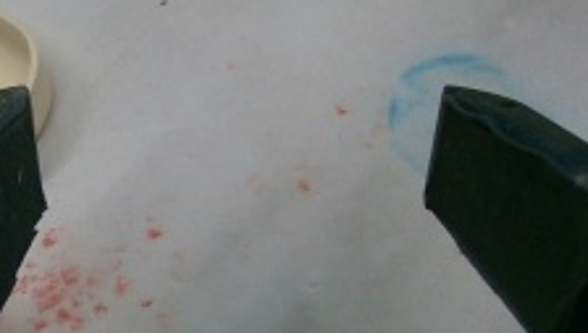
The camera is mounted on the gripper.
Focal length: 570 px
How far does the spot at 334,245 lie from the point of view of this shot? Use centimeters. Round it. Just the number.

16

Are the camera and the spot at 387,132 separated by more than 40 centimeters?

No

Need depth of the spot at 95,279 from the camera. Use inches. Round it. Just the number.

6

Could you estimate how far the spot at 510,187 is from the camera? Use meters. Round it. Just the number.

0.09

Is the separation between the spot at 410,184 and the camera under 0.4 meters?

Yes

